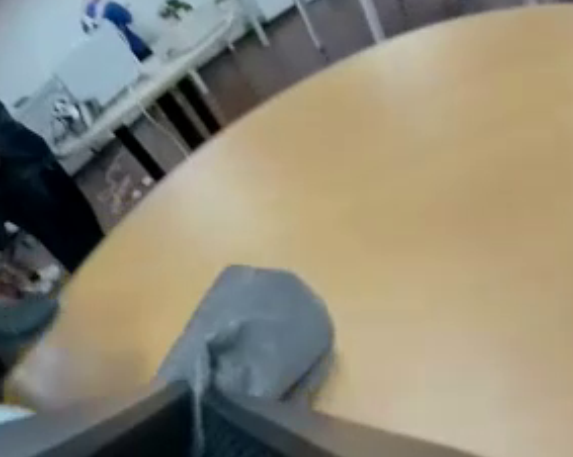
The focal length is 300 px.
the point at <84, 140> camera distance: 86.9 centimeters
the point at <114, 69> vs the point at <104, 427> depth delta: 95.5 centimeters
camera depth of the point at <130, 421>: 6.6 centimeters
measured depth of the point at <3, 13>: 204.7 centimeters
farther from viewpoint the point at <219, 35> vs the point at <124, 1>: the point at <124, 1>
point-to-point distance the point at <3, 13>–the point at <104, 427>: 442.0 centimeters
